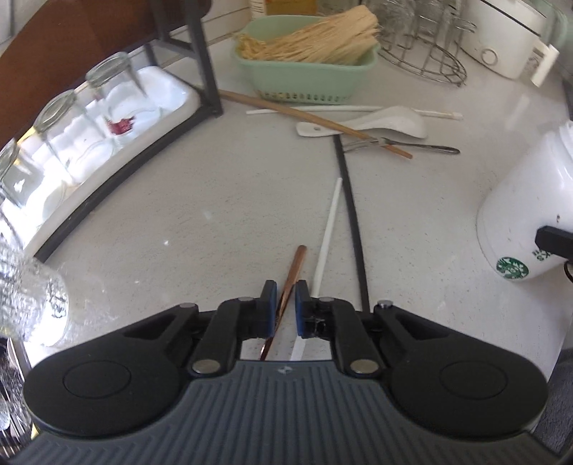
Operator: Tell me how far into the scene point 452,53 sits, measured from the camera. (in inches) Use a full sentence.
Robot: From where the picture was taken, point 452,53 is about 13.9 inches away.
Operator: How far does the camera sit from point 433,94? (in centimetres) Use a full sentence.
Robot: Point 433,94 has a depth from the camera of 28.2 centimetres.
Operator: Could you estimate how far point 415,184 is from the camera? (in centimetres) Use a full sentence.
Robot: The z-distance from the camera to point 415,184 is 21.8 centimetres.
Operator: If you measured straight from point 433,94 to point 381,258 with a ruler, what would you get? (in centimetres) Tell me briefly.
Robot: Straight-line distance, point 433,94 to point 381,258: 24.9 centimetres.
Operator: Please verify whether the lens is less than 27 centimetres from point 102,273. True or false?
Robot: True
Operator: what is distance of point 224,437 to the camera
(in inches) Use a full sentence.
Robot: The camera sees point 224,437 at a depth of 1.5 inches.
